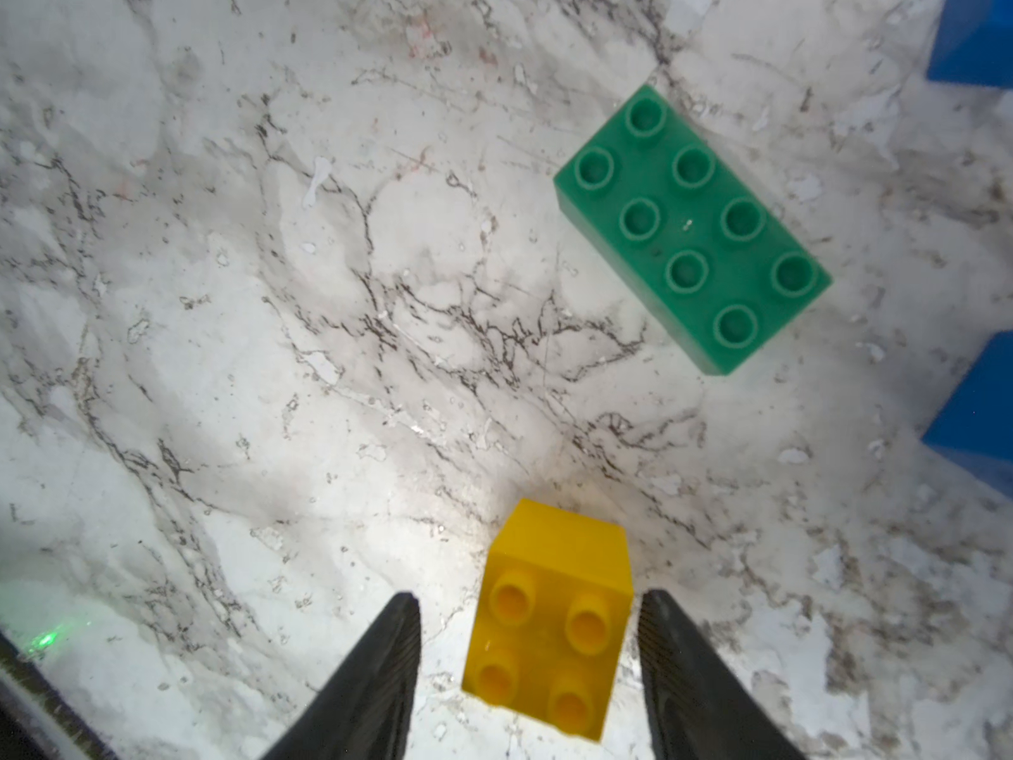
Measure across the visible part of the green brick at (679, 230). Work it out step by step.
True size: about 6.2 cm
Edges: (593, 137), (775, 333)
Size in the image = sqrt((775 - 593)^2 + (333 - 137)^2) = 267 px
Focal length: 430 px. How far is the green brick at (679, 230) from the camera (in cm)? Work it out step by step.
Depth = focal length * true size / size in the image = 430 * 6.2 / 267 = 10.0 cm
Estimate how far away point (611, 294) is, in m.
0.12
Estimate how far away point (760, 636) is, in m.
0.12
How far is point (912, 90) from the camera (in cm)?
11.1
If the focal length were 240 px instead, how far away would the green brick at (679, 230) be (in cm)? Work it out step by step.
Depth = focal length * true size / size in the image = 240 * 6.2 / 267 = 5.6 cm
